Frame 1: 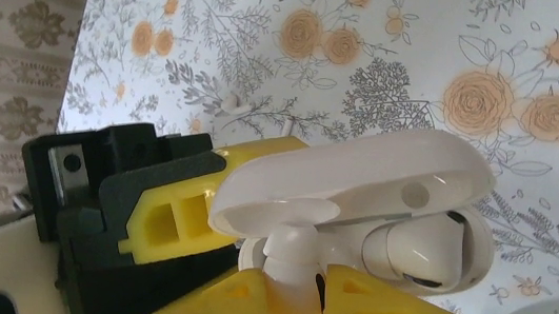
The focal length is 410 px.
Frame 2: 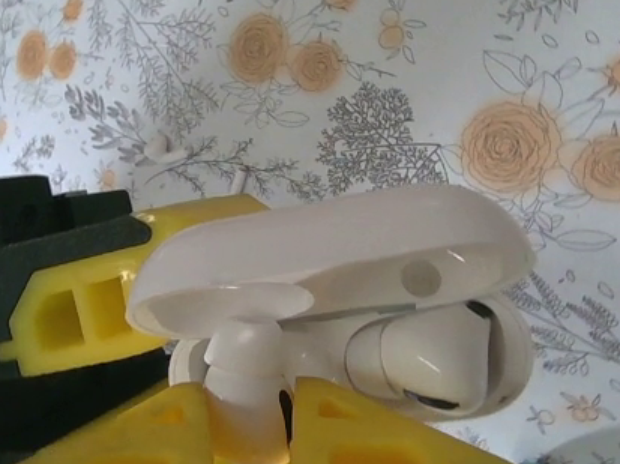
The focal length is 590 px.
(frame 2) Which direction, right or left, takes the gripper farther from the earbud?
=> left
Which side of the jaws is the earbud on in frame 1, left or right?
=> right
